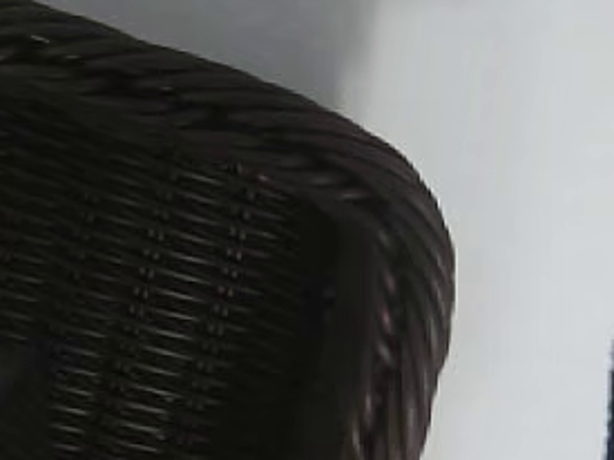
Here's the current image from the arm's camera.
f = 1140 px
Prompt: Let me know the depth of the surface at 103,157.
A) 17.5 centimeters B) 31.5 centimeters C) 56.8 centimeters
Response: B

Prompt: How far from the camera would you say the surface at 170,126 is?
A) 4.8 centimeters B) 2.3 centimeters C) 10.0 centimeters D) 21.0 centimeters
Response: D

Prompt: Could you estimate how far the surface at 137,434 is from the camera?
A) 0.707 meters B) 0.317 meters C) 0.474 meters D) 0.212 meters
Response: B

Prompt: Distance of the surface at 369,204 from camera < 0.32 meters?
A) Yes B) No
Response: A

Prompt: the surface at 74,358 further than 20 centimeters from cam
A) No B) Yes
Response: B

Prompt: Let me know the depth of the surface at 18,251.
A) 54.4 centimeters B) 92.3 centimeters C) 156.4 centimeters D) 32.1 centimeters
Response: D

